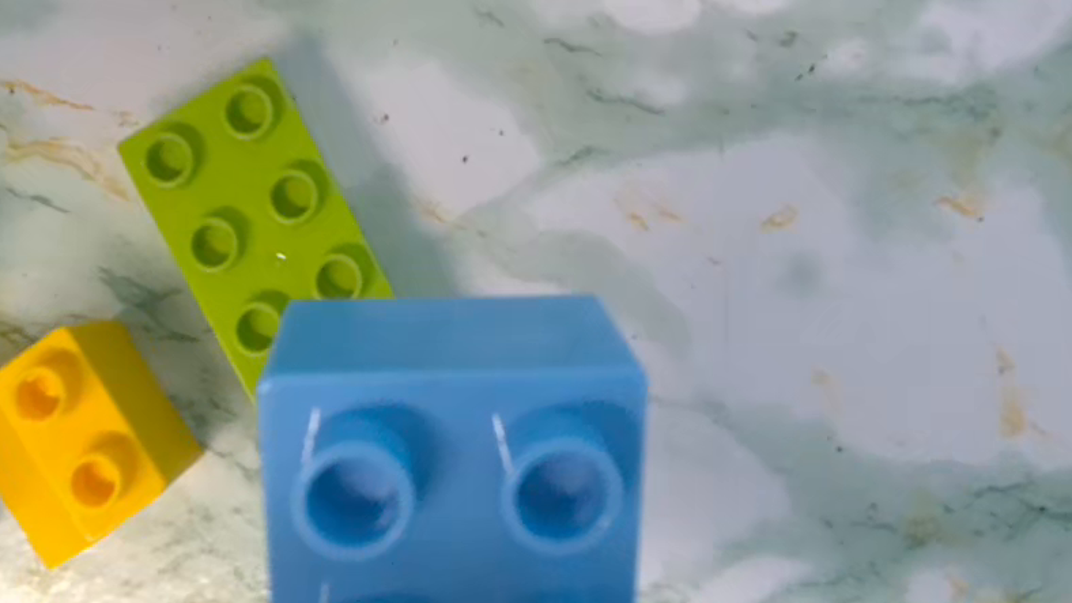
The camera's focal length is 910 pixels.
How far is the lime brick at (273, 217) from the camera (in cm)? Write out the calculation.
Physical span ≈ 3.1 cm
Edges: (181, 267), (335, 184)
Apparent span = √((335 - 181)² + (267 - 184)²) = 175 px
Distance from the camera = focal length · physical span / apparent span = 910 · 3.1 / 175 = 16.1 cm
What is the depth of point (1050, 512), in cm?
18.8
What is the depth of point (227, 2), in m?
0.183
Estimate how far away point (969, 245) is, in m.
0.188
